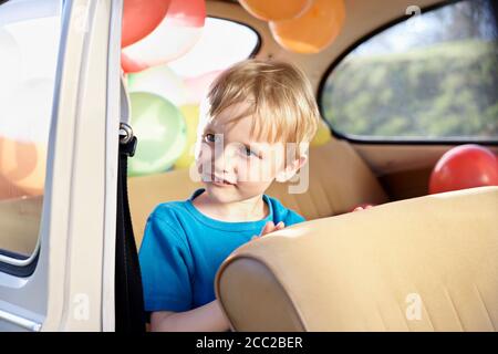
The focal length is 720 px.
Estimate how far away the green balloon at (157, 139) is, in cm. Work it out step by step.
Endpoints: (146, 91), (146, 175)
Physical size ≈ 33.3 cm
Size in the image = 175 − 91 = 84 px
Distance from the camera = focal length × physical size / size in the image = 720 × 33.3 / 84 = 285.4 cm
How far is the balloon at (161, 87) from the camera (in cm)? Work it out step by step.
Endpoints: (127, 78), (186, 94)
Physical size ≈ 26.9 cm
Size in the image = √((186 − 127)² + (94 − 78)²) = 61 px
Distance from the camera = focal length × physical size / size in the image = 720 × 26.9 / 61 = 317.5 cm
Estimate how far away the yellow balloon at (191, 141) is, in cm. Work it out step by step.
Endpoints: (190, 104), (183, 168)
Physical size ≈ 28.2 cm
Size in the image = √((190 − 183)² + (168 − 104)²) = 64 px
Distance from the camera = focal length × physical size / size in the image = 720 × 28.2 / 64 = 317.2 cm
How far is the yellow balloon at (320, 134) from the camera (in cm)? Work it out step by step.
Endpoints: (323, 121), (313, 146)
Physical size ≈ 14.5 cm
Size in the image = √((323 − 313)² + (146 − 121)²) = 27 px
Distance from the camera = focal length × physical size / size in the image = 720 × 14.5 / 27 = 386.7 cm
